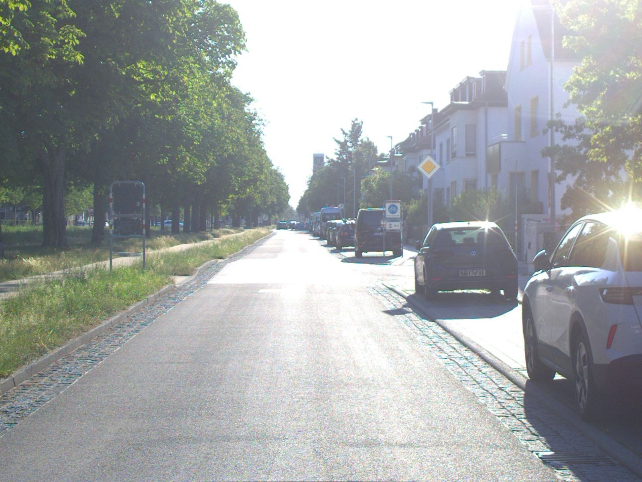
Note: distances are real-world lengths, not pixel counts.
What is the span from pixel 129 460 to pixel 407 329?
36.0 feet

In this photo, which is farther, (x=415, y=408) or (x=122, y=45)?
(x=122, y=45)

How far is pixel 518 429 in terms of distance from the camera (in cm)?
1070

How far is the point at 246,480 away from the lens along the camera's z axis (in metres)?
8.38

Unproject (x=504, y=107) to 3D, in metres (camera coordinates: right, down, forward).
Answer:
(9.51, -6.86, 71.35)

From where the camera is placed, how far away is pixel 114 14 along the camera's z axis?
3717cm

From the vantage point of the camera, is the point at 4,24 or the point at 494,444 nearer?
the point at 494,444

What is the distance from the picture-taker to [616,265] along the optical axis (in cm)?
1045

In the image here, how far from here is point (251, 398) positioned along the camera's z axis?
12.0 meters

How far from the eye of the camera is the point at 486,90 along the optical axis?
79519 mm

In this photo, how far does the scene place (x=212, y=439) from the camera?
9.91 metres

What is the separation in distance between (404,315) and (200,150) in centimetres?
4842

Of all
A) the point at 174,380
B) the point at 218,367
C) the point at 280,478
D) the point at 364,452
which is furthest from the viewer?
the point at 218,367

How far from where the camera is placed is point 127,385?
13048 millimetres

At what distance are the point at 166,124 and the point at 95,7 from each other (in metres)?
21.1

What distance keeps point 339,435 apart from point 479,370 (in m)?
4.88

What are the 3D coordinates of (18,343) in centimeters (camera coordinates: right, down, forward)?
(-306, 103, 1388)

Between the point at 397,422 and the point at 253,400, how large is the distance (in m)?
1.61

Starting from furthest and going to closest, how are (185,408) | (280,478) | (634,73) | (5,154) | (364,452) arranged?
1. (5,154)
2. (634,73)
3. (185,408)
4. (364,452)
5. (280,478)

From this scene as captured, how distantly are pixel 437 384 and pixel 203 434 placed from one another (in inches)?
152

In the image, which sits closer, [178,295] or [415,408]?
[415,408]

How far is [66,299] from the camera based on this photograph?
72.3ft

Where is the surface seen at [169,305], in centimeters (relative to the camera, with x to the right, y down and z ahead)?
(-272, 115, 2480)
